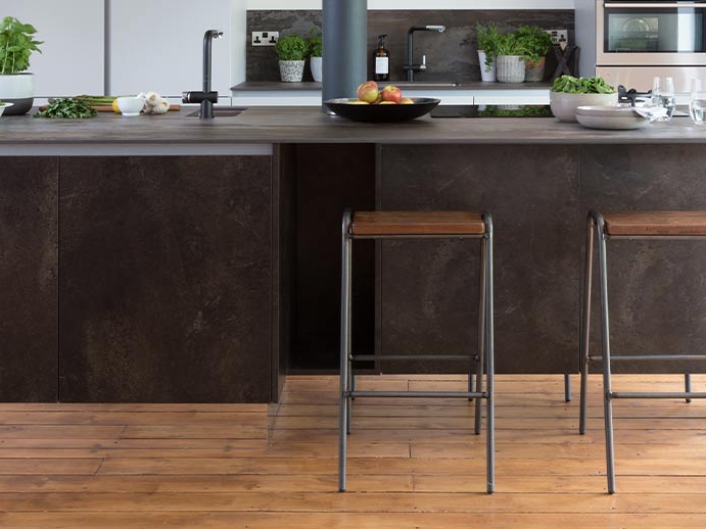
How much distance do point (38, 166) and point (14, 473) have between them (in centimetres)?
88

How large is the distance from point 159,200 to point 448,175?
86 cm

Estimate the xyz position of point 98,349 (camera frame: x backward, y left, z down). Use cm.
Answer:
(-356, 75, 25)

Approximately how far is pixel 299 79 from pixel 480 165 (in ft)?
11.1

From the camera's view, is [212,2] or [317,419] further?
[212,2]

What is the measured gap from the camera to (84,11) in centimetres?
627

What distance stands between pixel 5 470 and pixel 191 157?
104 cm

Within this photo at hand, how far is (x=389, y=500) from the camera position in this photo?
3.19 m

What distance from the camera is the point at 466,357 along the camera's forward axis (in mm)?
3712

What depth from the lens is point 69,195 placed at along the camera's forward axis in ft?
11.5

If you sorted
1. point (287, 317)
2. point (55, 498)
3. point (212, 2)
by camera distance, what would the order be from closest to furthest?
point (55, 498) → point (287, 317) → point (212, 2)

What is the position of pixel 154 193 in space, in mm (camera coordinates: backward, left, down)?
(-3511, 575, -206)

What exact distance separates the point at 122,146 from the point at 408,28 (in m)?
3.87

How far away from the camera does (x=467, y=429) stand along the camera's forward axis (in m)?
3.83

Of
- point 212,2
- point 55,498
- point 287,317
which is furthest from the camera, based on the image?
point 212,2

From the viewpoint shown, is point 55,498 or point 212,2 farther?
point 212,2

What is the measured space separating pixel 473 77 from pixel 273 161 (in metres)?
3.82

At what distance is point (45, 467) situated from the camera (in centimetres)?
345

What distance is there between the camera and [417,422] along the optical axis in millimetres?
3893

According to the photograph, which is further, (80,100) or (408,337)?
(80,100)

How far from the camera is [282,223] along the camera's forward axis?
3683 millimetres

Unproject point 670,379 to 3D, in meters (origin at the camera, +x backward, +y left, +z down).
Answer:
(-4.39, -1.14, 0.41)

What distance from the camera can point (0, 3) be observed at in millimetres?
6272
